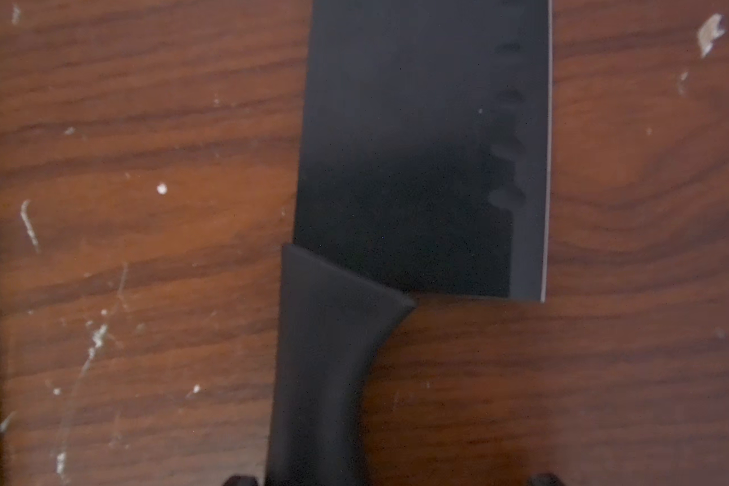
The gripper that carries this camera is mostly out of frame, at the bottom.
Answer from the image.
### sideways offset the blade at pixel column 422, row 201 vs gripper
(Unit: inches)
0.5 inches to the right.

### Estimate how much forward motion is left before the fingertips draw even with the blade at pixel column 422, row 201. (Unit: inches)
Approx. 1.6 inches.

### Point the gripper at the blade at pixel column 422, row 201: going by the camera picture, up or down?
Up.

